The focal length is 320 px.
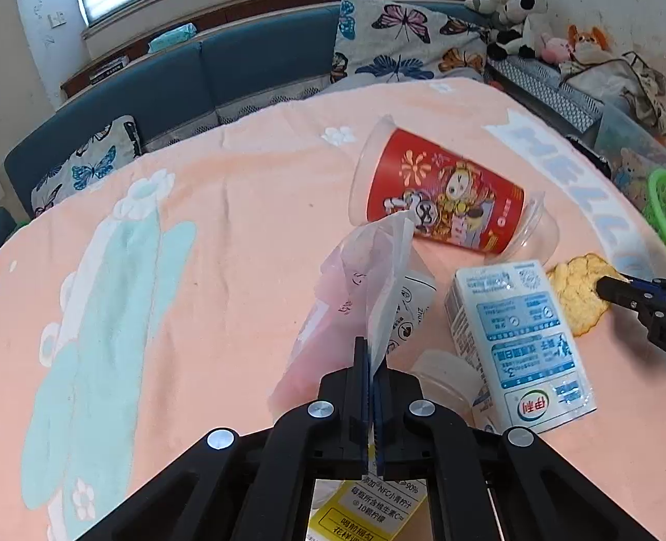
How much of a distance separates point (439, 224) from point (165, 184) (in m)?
0.312

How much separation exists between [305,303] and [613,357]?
0.240 meters

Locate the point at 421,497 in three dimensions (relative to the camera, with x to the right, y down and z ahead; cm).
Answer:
(3.5, 9.7, 10.6)

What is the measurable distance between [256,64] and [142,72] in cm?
42.7

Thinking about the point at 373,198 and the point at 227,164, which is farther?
the point at 227,164

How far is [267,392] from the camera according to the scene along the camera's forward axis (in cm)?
19.2

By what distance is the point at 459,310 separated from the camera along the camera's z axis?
17.4cm

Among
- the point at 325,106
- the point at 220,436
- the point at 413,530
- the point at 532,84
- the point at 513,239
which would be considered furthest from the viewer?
the point at 532,84

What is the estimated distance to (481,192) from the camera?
0.188 meters

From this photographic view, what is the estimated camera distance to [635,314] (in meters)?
0.176

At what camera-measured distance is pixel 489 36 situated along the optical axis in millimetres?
902

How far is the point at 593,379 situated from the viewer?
0.519ft

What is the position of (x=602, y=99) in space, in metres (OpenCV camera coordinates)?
(0.772, -0.508, 0.574)

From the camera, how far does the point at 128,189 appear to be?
35.2 cm

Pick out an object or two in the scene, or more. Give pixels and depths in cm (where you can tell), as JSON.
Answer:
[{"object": "red printed plastic cup", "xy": [447, 199], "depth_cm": 19.3}, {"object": "blue sofa", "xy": [183, 79], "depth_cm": 87.9}, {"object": "clear plastic bag", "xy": [359, 297]}]

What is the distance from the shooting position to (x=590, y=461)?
126 millimetres

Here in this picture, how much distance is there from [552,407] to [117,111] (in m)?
1.343

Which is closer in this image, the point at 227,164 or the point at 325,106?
the point at 227,164
